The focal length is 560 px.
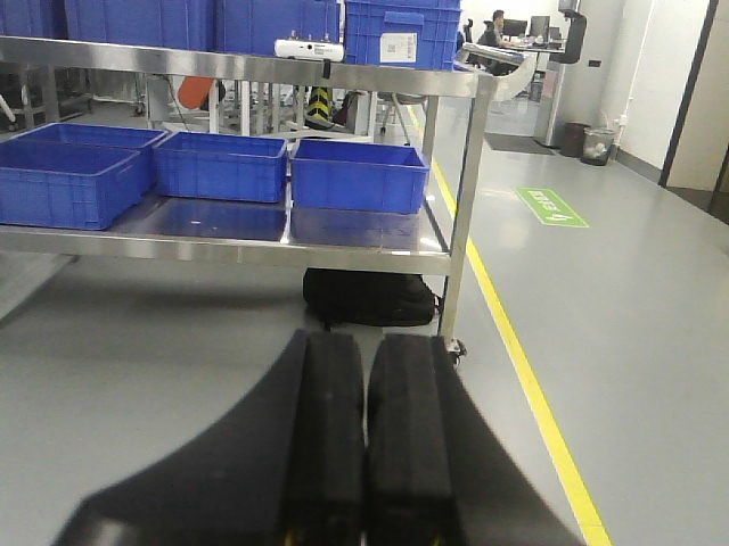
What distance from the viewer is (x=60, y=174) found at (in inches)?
58.07

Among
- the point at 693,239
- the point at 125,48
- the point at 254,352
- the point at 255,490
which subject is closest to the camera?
the point at 255,490

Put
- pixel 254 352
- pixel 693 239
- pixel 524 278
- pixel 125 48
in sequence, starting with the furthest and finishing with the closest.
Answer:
pixel 693 239
pixel 524 278
pixel 254 352
pixel 125 48

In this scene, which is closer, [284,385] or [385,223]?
[284,385]

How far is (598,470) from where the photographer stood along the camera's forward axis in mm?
1381

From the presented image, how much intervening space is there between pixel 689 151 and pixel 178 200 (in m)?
3.589

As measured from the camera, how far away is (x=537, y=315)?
207.6cm

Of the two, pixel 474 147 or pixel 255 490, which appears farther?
pixel 474 147

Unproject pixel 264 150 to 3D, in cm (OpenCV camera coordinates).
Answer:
(-32.9, -35.0, 202.9)

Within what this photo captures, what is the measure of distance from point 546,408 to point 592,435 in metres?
0.132

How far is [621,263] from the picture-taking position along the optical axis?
8.554ft

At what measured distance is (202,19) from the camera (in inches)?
55.89

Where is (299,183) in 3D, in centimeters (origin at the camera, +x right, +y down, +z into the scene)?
(-18.7, -21.0, 184.5)

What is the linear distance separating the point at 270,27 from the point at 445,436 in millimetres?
1546

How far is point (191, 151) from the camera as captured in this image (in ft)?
5.941

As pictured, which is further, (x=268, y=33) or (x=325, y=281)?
(x=325, y=281)

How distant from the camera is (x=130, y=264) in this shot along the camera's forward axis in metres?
2.188

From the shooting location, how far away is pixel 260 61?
4.528 ft

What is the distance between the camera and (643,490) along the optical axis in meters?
1.331

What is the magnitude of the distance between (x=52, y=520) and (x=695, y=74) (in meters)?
4.199

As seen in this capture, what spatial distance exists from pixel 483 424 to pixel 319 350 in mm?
31

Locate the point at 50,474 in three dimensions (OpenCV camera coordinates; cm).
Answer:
(-65.8, 49.1, 121.4)

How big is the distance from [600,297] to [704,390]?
0.583m
